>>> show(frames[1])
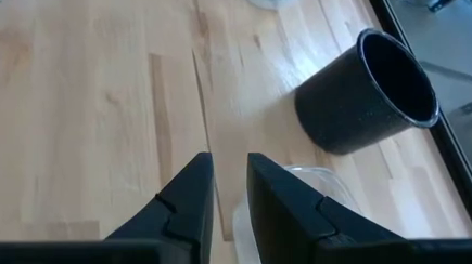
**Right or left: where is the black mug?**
right

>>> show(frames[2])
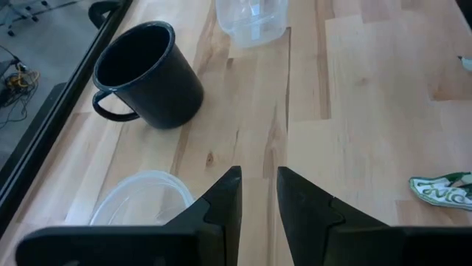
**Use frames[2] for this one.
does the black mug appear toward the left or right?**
left

